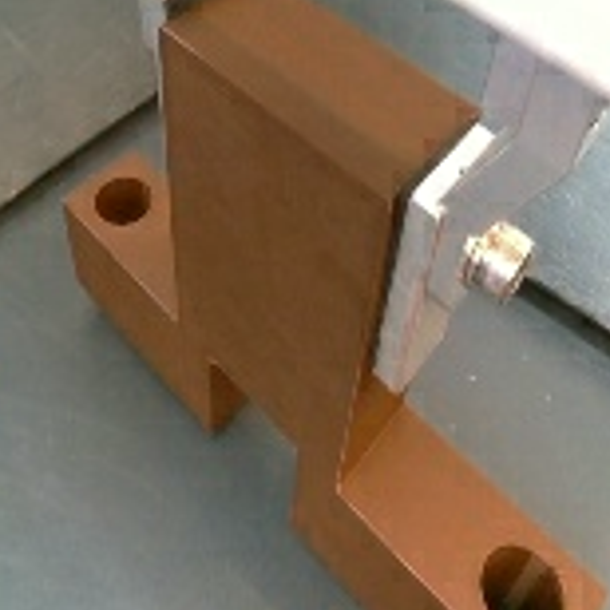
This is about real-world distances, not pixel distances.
how far is it the point at (398,489) to the point at (461,152) 3.2 inches
Depth of the point at (461,152) from the viewer? 4.7 inches
Roughly how far is the point at (445,211) from the point at (81,61) in the actual scene? 8.6 inches
The point at (501,310) — depth? 9.6 inches
Measure the point at (552,406) to the point at (588,251), straight line. 1.8 inches
From the camera, how far is the point at (81,61)? 11.0 inches
Find the depth of the point at (398,489). 6.9 inches
Can you tell if the point at (552,406) is more than 6 inches away from the camera? yes
